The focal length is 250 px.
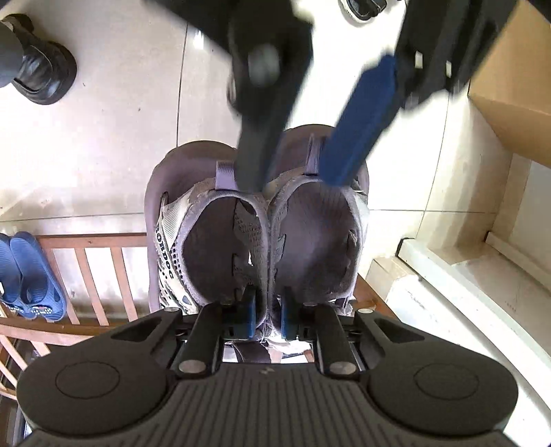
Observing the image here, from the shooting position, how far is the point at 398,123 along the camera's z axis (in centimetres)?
44.7

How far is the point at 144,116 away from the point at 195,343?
36.6cm

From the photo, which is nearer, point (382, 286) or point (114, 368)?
point (114, 368)

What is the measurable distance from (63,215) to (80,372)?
43.9cm

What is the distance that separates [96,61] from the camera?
25.0 cm

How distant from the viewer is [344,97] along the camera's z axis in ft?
1.29

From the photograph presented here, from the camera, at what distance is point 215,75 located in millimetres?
323

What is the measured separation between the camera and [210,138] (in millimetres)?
370

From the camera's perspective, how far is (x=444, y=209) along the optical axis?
62.2cm

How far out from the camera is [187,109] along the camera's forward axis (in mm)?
337

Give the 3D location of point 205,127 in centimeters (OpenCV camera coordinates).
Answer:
(-9.6, -15.9, 35.9)

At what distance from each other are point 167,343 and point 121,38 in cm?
41.0

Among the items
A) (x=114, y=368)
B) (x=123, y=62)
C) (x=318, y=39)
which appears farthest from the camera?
(x=318, y=39)

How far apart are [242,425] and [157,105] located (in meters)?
0.39

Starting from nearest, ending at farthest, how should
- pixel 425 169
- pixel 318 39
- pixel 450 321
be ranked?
pixel 318 39 < pixel 450 321 < pixel 425 169

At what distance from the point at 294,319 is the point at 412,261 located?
611mm

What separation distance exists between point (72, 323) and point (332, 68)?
2.359 ft

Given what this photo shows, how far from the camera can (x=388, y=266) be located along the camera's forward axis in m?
0.59

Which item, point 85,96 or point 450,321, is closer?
point 85,96

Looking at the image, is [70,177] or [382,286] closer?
[70,177]

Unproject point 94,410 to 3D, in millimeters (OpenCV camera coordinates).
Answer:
(-37, 38, 34)

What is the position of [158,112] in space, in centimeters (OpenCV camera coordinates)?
(-16.3, -17.6, 32.6)

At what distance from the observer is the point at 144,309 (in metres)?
0.48
